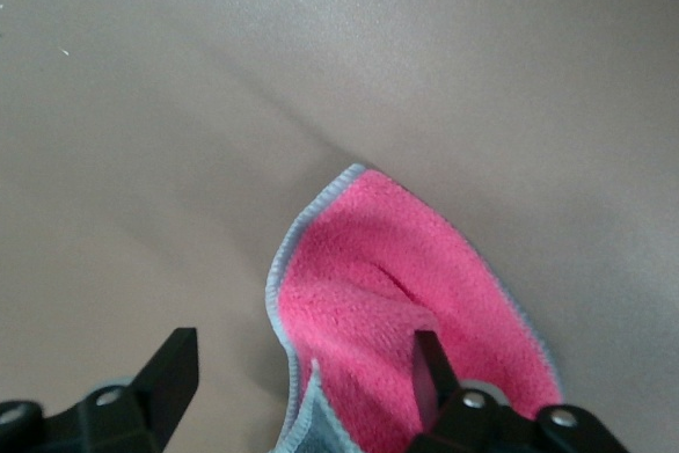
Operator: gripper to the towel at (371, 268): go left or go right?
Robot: right
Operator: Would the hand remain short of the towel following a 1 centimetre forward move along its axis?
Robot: yes
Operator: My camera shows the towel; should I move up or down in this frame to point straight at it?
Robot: up
